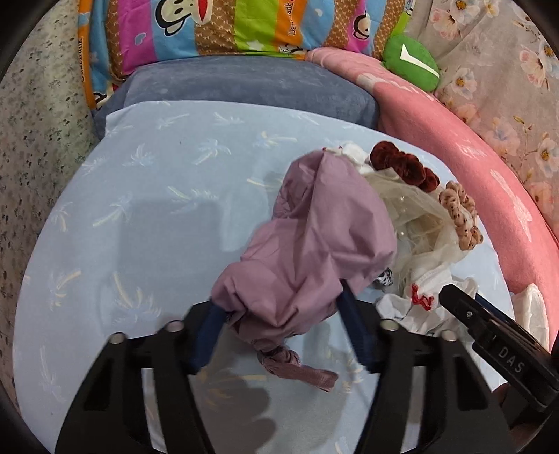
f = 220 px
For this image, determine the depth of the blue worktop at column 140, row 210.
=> ~17 cm
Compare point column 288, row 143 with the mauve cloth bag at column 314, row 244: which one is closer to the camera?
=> The mauve cloth bag at column 314, row 244
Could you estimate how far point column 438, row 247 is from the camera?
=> ~15 cm
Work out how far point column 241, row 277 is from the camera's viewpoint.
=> ~10 cm
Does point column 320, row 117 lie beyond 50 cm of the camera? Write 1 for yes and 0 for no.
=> 0
